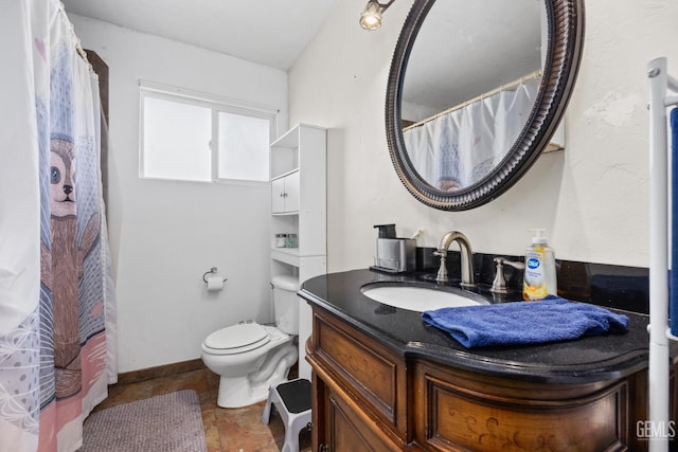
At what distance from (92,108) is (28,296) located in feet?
4.23

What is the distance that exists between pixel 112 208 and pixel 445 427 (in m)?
2.33

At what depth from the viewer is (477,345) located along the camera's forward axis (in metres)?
0.46

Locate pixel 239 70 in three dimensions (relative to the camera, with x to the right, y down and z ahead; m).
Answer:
(-0.82, -1.28, 2.40)

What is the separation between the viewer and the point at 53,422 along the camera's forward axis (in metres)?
1.15

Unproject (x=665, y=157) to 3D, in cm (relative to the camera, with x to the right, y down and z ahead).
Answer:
(43, -9, 38)

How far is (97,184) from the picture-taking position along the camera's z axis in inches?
67.4

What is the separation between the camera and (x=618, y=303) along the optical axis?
26.5 inches

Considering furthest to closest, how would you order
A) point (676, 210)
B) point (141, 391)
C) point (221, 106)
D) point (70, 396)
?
point (221, 106)
point (141, 391)
point (70, 396)
point (676, 210)

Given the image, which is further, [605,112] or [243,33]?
[243,33]

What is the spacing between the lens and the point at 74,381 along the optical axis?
1357 millimetres

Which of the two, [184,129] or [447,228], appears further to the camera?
[184,129]

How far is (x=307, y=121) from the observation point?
2.22 m

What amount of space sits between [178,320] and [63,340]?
2.87 feet

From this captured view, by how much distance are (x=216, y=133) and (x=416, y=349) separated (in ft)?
7.80

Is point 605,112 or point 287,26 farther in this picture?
point 287,26

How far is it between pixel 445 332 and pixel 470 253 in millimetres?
478

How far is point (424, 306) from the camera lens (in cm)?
99

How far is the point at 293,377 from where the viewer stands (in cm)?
211

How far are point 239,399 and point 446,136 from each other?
1851 millimetres

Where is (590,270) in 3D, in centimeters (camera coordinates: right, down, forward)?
(62, 11, 72)

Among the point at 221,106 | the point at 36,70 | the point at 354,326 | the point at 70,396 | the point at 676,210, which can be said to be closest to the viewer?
the point at 676,210

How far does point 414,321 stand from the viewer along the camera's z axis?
62 centimetres
